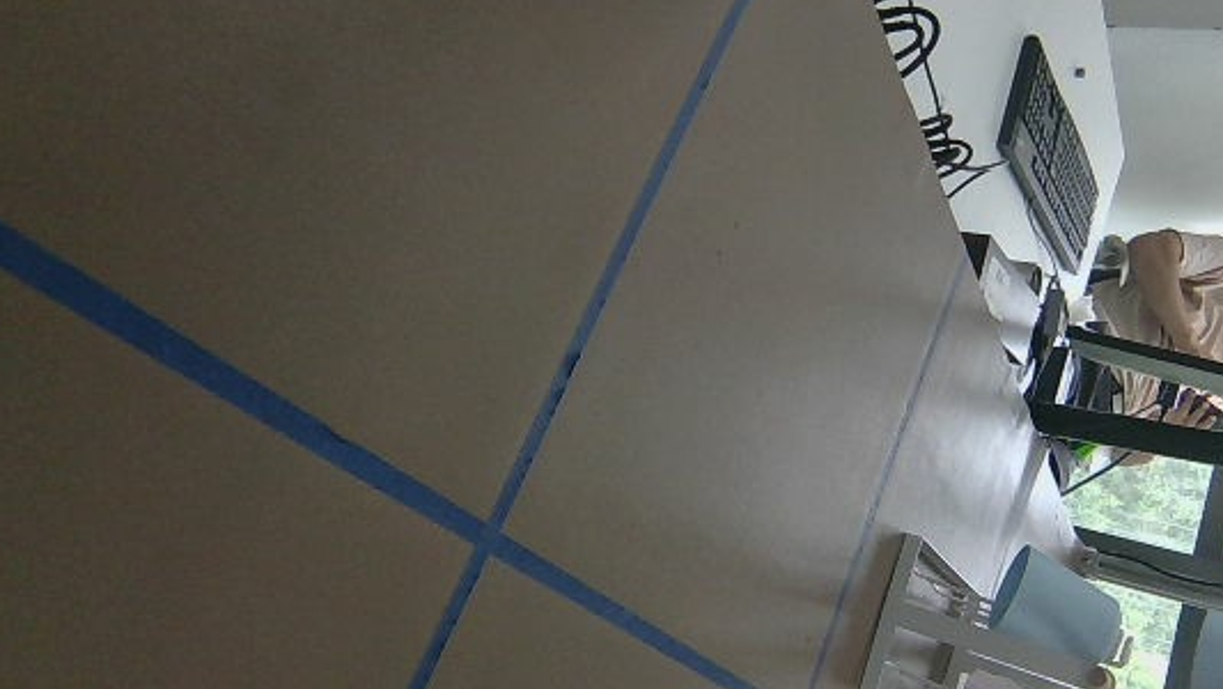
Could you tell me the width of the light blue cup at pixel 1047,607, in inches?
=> 2.4 inches
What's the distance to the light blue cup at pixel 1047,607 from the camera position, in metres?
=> 0.812 metres
